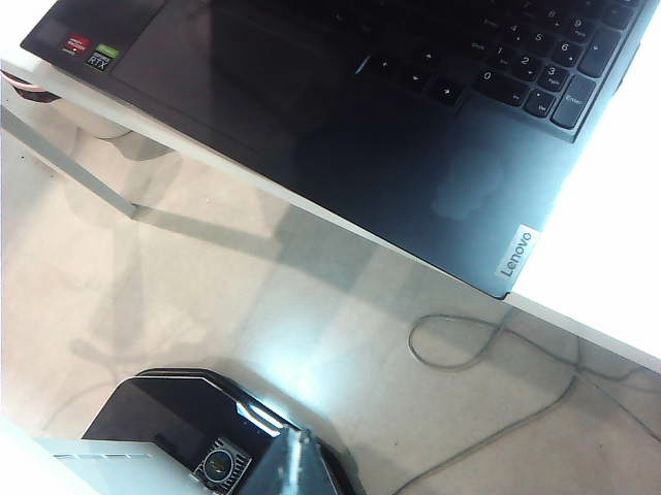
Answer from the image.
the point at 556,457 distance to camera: 87.8 centimeters
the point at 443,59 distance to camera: 28.2 centimeters
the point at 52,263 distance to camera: 112.3 centimeters
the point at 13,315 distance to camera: 110.0 centimeters
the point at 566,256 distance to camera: 26.0 centimeters
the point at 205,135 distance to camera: 28.6 centimeters
